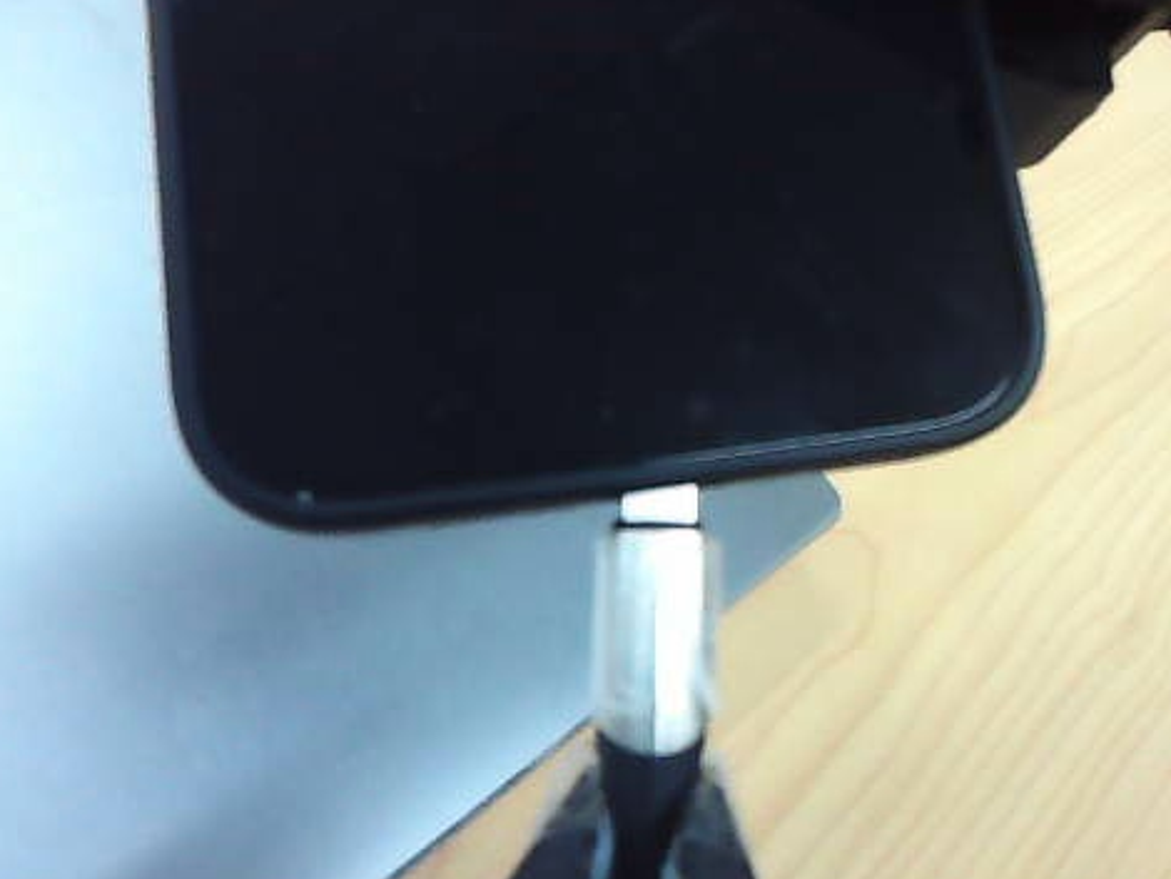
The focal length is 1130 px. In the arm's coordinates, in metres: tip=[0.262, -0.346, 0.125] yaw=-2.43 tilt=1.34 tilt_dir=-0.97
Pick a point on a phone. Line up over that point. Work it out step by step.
Phone: pixel (576, 188)
Spot straight below the gripper: (645, 807)
Gap right in the picture ≈ -0.022 m
Gap up in the picture ≈ 0.042 m
Picture right, in the arm's axes = (cos(yaw), sin(yaw)) = (cos(-2.43), sin(-2.43)) = (-0.757, -0.653)
Picture up, in the arm's axes = (-sin(yaw), cos(yaw)) = (0.653, -0.757)
Move = gap right * picture right + gap up * picture up = -0.022 * (-0.757, -0.653) + 0.042 * (0.653, -0.757) = (0.044, -0.017) m
Goal = tip + move = (0.262, -0.346) + (0.044, -0.017) = (0.306, -0.363) m
Distance to move = sqrt(0.044^2 + (-0.017)^2) = 0.047 m
Already lined up (within 0.02 m)? 0.047 >= 0.02, so no
